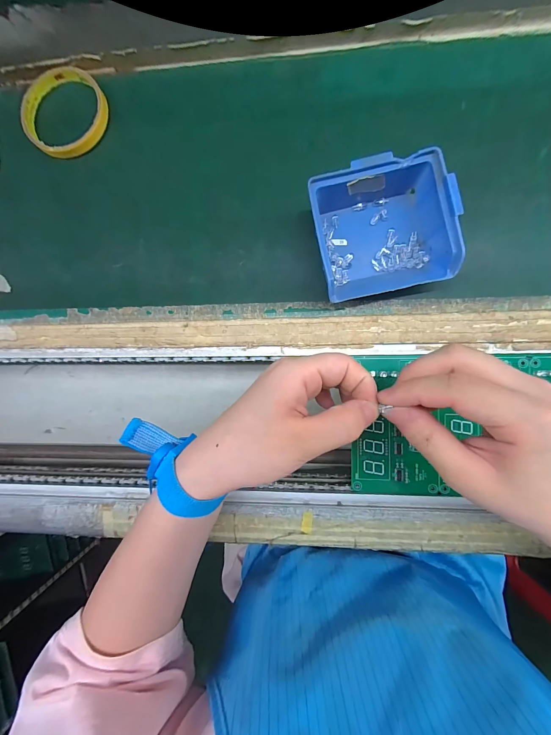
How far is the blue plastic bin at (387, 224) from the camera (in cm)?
25.1
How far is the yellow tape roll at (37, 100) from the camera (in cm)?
30.2
